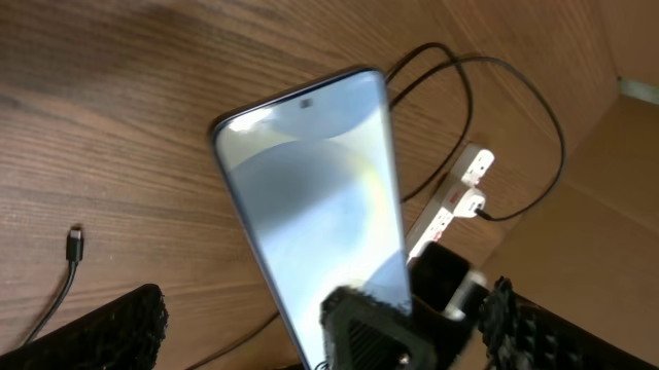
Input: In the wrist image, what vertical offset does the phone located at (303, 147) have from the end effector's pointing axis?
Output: up: 0.031 metres
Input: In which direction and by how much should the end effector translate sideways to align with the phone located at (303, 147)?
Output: left: 0.009 metres
